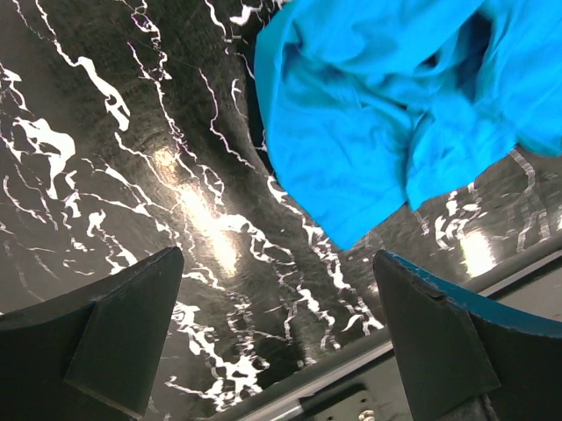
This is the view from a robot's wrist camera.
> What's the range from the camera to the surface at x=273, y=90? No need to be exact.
0.21 m
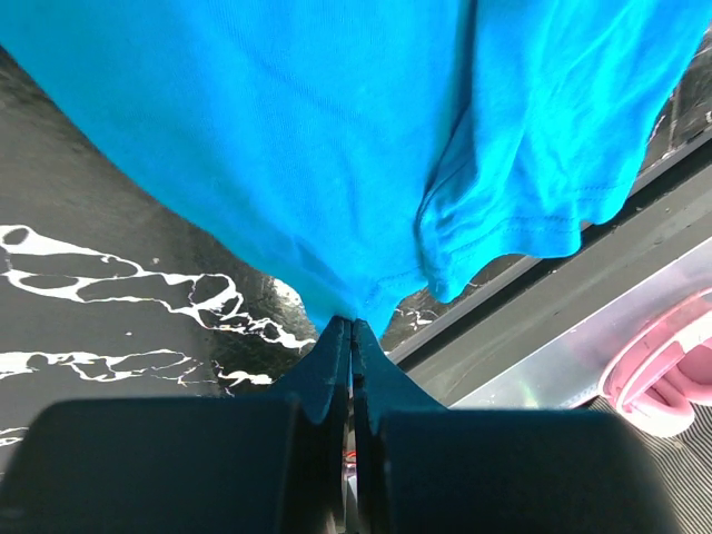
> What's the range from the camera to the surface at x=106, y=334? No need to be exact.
0.16 m
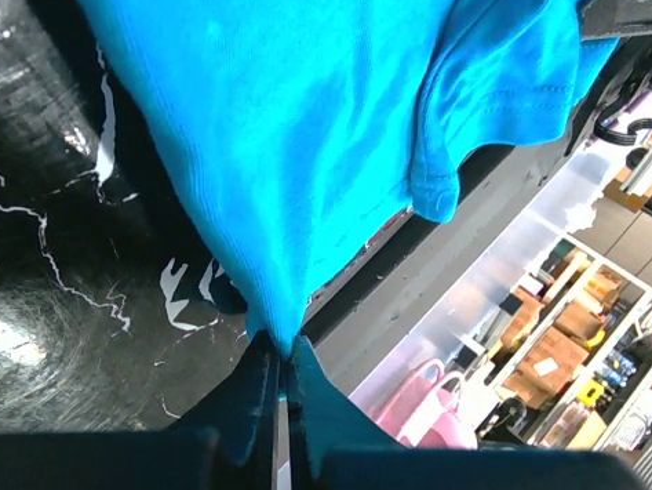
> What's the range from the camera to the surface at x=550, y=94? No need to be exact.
0.19 m
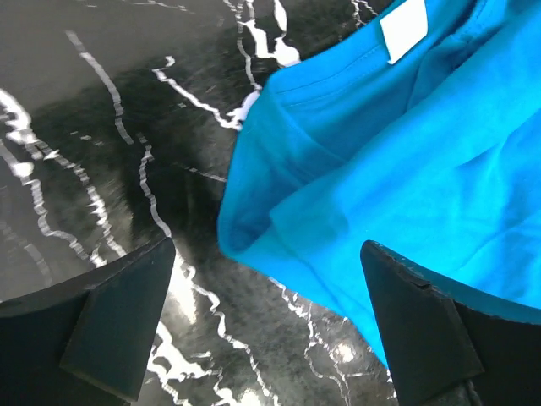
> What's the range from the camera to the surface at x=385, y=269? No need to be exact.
0.12 m
